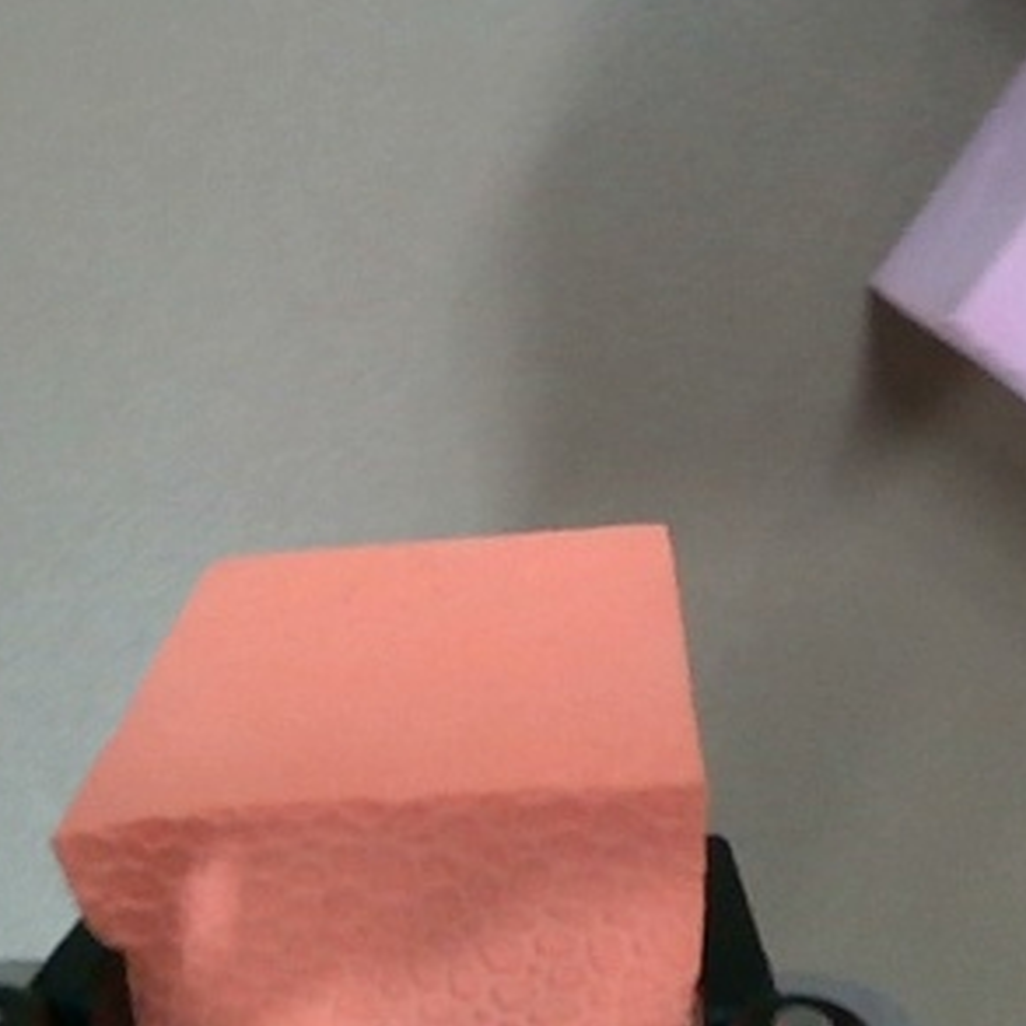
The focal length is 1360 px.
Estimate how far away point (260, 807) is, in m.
0.12
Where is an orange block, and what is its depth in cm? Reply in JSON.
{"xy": [379, 835], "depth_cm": 11.7}
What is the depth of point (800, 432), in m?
0.25
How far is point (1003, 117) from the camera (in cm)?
22.9
